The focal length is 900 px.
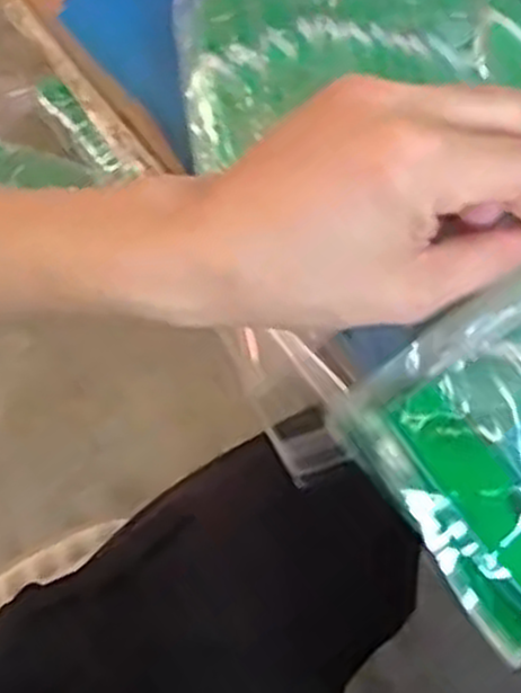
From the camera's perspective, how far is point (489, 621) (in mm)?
331

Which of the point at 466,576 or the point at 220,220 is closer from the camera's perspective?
the point at 220,220

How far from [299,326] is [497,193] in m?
0.078

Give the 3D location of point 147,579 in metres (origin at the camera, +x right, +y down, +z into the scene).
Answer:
(-0.071, 0.145, 0.582)

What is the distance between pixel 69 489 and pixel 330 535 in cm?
68.3

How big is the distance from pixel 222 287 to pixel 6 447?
1.016 metres

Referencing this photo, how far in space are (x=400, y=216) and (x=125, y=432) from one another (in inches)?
39.35

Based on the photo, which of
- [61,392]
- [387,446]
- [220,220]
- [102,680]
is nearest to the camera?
[220,220]

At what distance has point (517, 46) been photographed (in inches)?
18.26

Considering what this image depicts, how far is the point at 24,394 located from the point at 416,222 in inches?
41.51

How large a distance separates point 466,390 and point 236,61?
9.33 inches

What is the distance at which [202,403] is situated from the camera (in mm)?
1221

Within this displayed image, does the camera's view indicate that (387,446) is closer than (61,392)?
Yes

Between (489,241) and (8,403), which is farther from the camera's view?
(8,403)

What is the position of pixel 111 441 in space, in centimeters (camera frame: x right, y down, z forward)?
(-20.1, 12.5, 123.4)

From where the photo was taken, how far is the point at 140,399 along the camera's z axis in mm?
1236

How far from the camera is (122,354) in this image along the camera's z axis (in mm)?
1249

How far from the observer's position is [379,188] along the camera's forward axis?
26.8cm

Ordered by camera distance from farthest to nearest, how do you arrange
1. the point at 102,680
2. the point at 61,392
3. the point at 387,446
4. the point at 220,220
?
the point at 61,392
the point at 102,680
the point at 387,446
the point at 220,220

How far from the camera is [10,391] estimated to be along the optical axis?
126.2 cm

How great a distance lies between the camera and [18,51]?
61.20 inches

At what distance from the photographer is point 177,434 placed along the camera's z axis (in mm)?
1220

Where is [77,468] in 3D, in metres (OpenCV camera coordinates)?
(-0.245, 0.160, 1.231)
